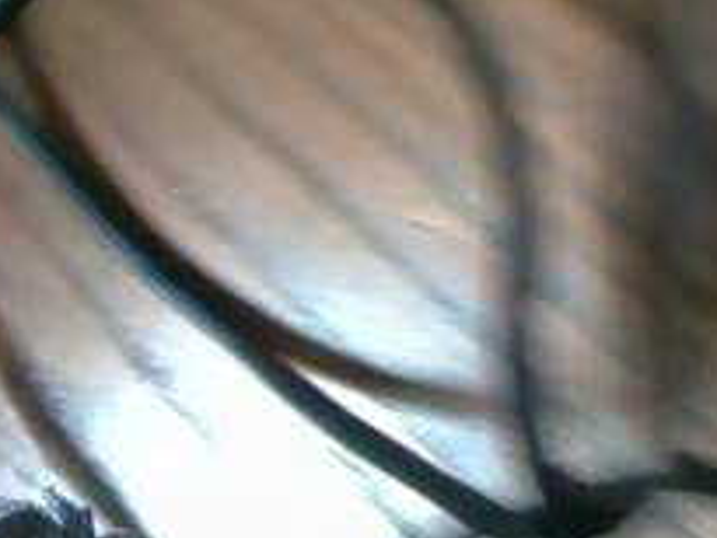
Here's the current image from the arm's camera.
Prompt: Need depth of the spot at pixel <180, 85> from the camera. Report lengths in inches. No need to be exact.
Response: The spot at pixel <180, 85> sits about 7 inches away.

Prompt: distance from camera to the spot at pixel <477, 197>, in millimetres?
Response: It's 167 millimetres away.

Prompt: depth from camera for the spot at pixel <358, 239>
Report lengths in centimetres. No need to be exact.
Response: It's roughly 18 centimetres from the lens.

